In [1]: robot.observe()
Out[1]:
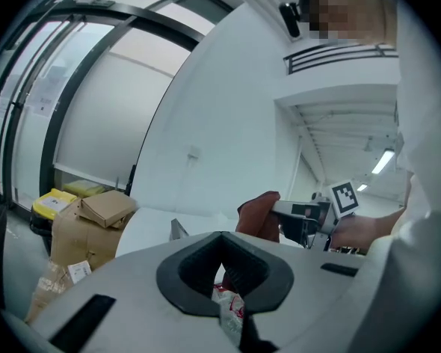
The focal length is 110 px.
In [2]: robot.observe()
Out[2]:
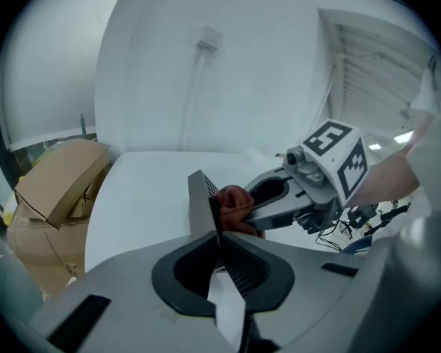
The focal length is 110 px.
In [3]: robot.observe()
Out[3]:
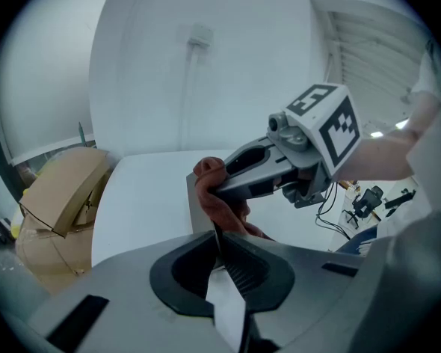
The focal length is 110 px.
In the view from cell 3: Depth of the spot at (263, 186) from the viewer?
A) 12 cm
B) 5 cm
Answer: A) 12 cm
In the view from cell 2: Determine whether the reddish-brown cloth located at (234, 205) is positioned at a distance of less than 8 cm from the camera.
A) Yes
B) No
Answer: B) No
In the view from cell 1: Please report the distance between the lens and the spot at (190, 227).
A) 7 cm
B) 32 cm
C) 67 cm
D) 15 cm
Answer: C) 67 cm
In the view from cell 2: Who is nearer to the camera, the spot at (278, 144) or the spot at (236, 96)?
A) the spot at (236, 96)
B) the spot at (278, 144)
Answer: A) the spot at (236, 96)
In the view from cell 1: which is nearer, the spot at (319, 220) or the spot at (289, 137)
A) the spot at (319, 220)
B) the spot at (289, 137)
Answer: A) the spot at (319, 220)
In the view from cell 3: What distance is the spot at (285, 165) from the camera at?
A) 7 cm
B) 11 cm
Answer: B) 11 cm
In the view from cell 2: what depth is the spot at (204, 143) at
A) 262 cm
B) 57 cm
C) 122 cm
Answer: B) 57 cm
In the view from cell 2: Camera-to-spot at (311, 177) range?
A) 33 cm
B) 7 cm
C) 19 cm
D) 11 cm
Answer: D) 11 cm
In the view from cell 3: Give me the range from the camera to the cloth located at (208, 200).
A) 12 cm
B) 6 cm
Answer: A) 12 cm
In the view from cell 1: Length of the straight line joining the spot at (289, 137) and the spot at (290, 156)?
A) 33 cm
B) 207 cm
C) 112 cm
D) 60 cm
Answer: A) 33 cm
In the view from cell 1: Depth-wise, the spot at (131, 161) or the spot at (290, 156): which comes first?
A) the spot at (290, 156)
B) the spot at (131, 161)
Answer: B) the spot at (131, 161)
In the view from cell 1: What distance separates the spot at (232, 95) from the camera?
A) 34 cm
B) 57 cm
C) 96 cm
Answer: C) 96 cm
